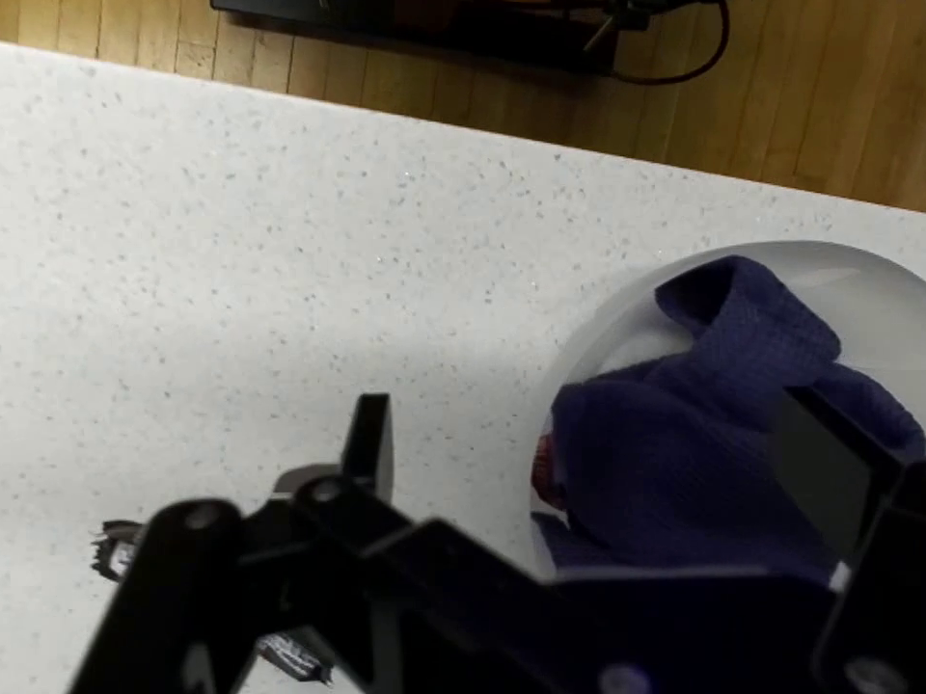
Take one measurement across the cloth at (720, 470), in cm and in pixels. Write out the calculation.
Physical span ≈ 13.5 cm
Endpoints: (614, 371), (830, 574)
Span in the image = √((830 - 614)² + (574 - 371)²) = 296 px
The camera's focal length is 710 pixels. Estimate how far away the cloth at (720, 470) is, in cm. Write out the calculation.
Depth = focal length · physical span / span in the image = 710 · 13.5 / 296 = 32.4 cm
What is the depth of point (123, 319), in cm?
33.1
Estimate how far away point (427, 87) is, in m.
1.21
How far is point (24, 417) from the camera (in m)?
0.34
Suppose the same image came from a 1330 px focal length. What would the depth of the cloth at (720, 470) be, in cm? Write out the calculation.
Depth = focal length · physical span / span in the image = 1330 · 13.5 / 296 = 60.7 cm
